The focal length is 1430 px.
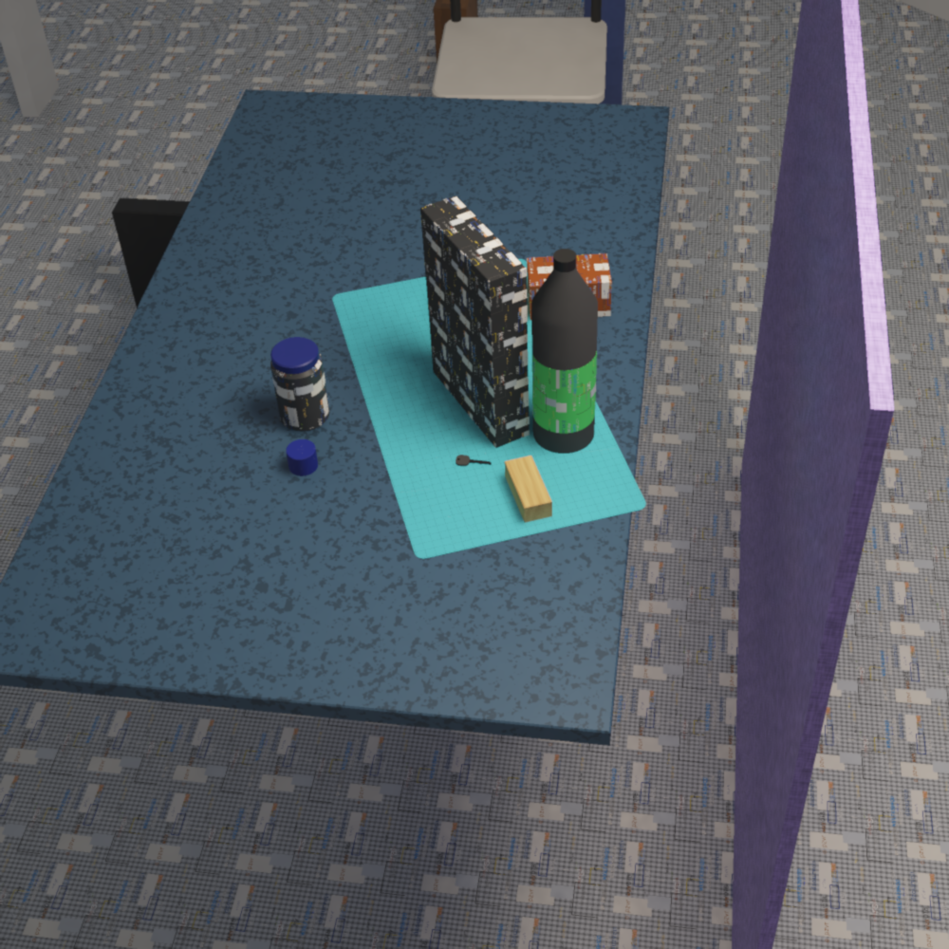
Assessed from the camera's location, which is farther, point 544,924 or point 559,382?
point 544,924

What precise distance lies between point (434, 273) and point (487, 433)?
23.8 centimetres

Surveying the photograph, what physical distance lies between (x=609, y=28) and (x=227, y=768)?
2.485 metres

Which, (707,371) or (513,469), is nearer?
(513,469)

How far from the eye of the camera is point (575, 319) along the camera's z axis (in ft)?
6.087

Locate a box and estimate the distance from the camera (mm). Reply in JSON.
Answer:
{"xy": [477, 319], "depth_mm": 1909}

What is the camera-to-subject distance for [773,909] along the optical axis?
1.897m

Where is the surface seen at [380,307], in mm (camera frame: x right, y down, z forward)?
(-150, -266, 2273)

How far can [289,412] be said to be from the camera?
6.711ft

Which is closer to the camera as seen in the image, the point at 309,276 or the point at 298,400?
the point at 298,400

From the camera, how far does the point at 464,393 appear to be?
2.065 metres

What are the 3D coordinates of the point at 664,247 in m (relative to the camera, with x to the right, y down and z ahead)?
(0.519, -0.620, 3.903)

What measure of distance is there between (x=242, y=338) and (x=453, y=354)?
0.382 meters

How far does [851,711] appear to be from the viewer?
9.201 feet

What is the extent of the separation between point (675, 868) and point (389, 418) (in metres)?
1.051

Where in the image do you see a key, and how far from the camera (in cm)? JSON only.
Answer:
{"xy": [466, 460], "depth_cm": 201.3}

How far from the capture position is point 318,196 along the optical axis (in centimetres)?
250.1

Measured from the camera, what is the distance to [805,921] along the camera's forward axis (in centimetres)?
249.8

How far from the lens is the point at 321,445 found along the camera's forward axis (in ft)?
6.736
